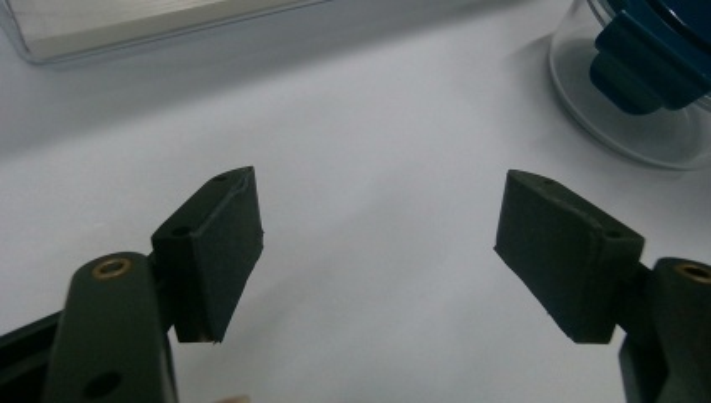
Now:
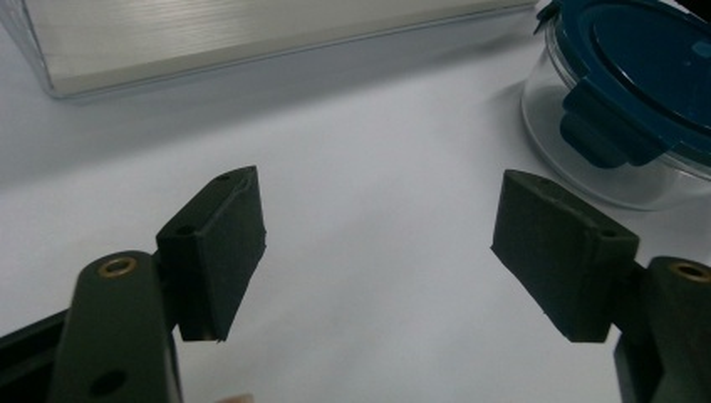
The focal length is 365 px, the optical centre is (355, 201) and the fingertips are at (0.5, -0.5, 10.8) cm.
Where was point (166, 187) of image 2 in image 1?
[162, 159]
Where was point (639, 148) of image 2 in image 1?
[677, 89]
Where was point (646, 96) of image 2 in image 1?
[691, 35]
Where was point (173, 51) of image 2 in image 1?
[161, 7]
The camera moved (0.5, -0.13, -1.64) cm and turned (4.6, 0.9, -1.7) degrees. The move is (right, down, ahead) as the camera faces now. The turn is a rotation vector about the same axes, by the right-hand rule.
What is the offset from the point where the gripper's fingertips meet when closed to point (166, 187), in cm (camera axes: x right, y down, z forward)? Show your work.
Match in image 1: (162, 159)
Lens distortion: small
With the camera's turn undone = (162, 159) rotated by (-4.6, -0.9, 1.7) degrees = (157, 182)
Parallax in x = 157 - 166 = -9 px, too small to triangulate
Depth ≈ 17.5 cm
Right of the camera = (x - centre x) * depth / focal length = (166 - 355) * 17.5 / 365 = -9.1 cm
Down from the camera = (y - centre y) * depth / focal length = (187 - 201) * 17.5 / 365 = -0.7 cm
Offset = (right, down, depth) - fingertips = (-9.1, -0.7, 17.5) - (0.5, -0.5, 10.8) = (-9.6, -0.2, 6.7) cm
Between the fingers? no
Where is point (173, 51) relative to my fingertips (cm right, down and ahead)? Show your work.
Match in image 1: (161, 7)
Lens distortion: small
With the camera's turn undone = (161, 7) rotated by (-4.6, -0.9, 1.7) degrees = (167, 36)
Parallax in y = 36 - 51 = -15 px
Pixels from centre = 36 - 201 = -165 px
Depth = (focal length * move down - pixels from centre * move ahead) / parallax = (365 * (-0.13) - (-165) * (-1.64)) / (-15) = (-47.45 - 270.6) / (-15) = -318.05 / (-15) = 21.2 cm
Right of the camera ≈ -10.7 cm
Down from the camera ≈ -8.8 cm
Offset = (right, down, depth) - fingertips = (-10.7, -8.8, 21.2) - (0.5, -0.5, 10.8) = (-11.2, -8.3, 10.4) cm
Between the fingers? no
